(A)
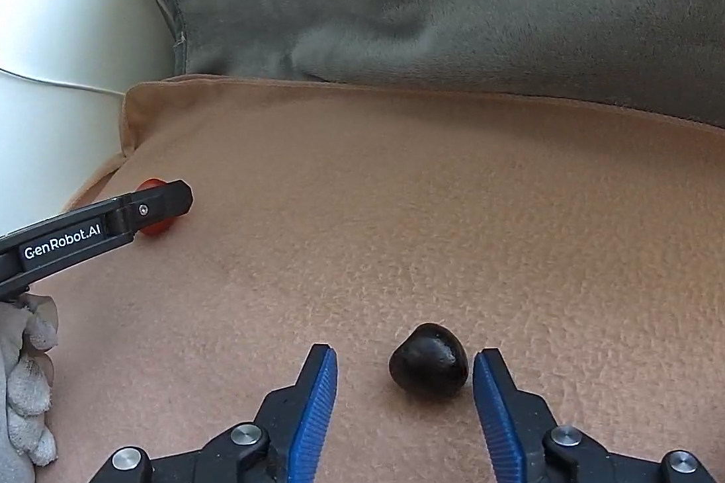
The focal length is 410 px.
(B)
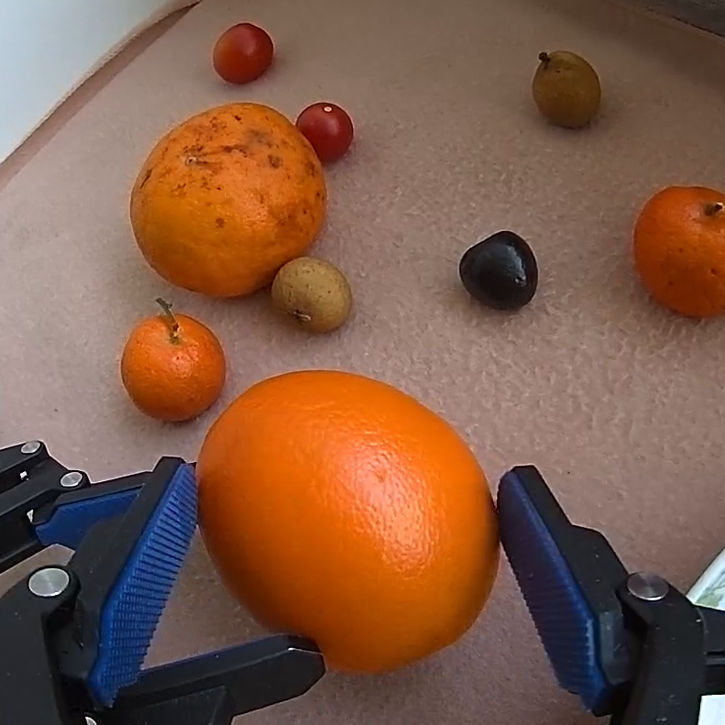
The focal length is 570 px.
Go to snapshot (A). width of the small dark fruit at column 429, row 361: 24 millimeters
